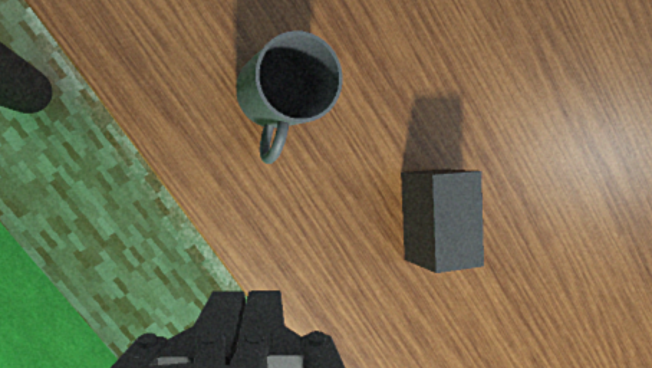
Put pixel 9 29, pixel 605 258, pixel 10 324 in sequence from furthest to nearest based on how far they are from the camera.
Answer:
1. pixel 9 29
2. pixel 10 324
3. pixel 605 258

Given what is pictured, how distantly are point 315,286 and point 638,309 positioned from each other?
1.465ft

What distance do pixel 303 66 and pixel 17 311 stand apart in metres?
0.65

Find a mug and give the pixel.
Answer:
[287, 86]

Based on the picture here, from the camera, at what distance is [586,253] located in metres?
0.68

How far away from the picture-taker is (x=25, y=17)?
3.492ft

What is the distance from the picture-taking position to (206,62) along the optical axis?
526mm

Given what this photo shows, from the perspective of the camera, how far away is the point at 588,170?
26.45 inches

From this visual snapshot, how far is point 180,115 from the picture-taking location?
52.1cm

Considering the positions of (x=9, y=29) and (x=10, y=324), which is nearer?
(x=10, y=324)

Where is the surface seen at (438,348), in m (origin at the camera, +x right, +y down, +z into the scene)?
(0.129, 0.189, 0.621)

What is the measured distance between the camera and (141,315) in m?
1.16

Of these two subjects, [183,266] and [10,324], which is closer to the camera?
[10,324]

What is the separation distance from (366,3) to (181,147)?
241 millimetres

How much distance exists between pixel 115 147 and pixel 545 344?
0.88 m

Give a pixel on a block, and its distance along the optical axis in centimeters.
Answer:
(443, 219), 53.3 centimeters

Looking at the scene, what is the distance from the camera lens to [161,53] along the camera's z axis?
51.4cm

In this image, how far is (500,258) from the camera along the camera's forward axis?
2.100 ft

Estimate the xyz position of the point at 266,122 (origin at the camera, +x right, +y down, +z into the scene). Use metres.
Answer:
(-0.055, -0.056, 0.508)
